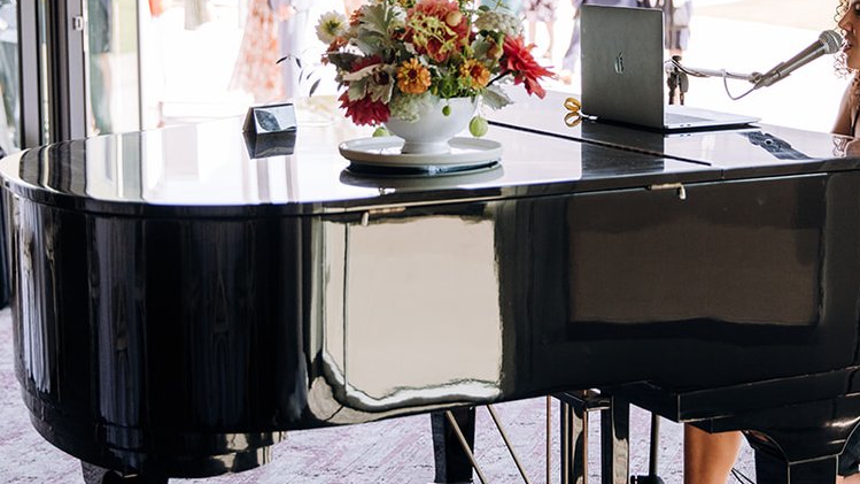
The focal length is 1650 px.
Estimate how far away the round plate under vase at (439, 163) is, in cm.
271.1
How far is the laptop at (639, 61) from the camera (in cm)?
304.7
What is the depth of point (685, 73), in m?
3.453
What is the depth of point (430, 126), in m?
2.742
